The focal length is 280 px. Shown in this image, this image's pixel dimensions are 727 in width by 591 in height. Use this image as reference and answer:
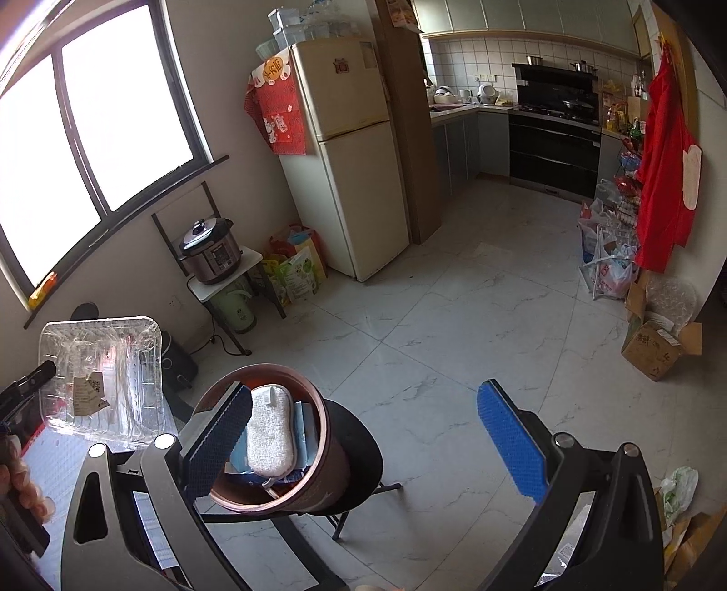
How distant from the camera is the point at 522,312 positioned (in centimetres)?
126.8

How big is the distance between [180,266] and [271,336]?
69.0 centimetres

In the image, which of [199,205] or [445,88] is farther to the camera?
[445,88]

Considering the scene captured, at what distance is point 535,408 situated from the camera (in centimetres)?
90.9

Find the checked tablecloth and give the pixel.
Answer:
(59,454)

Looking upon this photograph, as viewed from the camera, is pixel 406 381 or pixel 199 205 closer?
pixel 406 381

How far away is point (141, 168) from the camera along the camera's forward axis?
1083 millimetres

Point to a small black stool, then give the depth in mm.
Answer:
(364,458), 553 mm

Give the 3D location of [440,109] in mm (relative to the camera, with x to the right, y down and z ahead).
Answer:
(733, -1809, 2102)

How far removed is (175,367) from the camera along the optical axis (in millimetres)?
1259

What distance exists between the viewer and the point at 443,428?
96.6cm

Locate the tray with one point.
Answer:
[102,378]

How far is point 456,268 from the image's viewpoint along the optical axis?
161.5 cm

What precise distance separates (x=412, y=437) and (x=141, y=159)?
196.6 centimetres

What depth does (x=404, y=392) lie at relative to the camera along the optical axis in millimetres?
1122

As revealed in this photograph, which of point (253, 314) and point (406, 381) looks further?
point (253, 314)

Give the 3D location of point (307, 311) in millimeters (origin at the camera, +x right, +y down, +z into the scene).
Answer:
(-315, 51, 1608)

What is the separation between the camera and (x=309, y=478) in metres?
0.305

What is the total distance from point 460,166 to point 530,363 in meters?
1.956

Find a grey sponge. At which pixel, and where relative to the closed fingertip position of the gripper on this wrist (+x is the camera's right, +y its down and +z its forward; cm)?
(271, 429), offset (-14.2, 16.0, 25.6)

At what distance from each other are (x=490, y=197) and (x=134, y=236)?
8.788 feet
